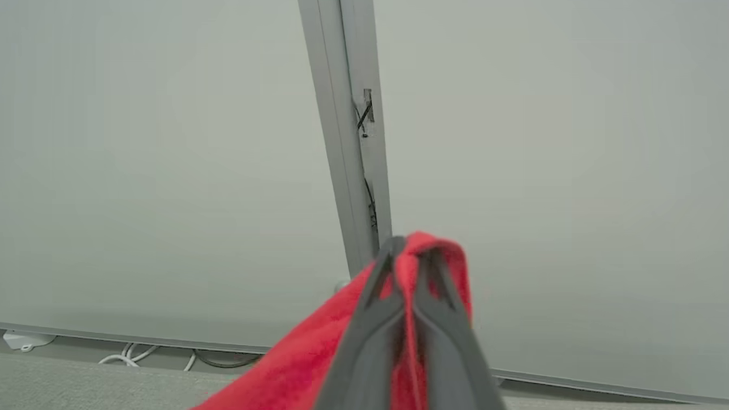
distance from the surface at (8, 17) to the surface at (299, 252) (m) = 0.391
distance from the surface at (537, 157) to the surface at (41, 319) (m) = 0.869
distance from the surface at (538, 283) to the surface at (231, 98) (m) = 0.421
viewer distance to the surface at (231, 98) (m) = 0.437
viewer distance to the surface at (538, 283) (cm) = 48.3
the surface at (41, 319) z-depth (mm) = 745
